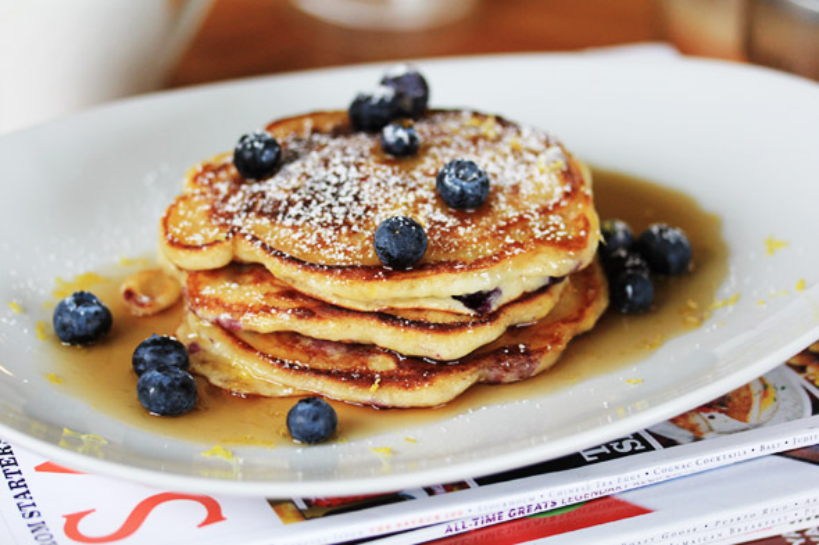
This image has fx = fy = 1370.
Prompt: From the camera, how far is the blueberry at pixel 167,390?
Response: 310 mm.

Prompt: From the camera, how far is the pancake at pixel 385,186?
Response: 344 mm.

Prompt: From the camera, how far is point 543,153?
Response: 363 mm.

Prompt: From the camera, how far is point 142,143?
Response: 409 mm.

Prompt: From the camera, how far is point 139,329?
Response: 351 mm.

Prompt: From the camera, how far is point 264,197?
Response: 346 mm.

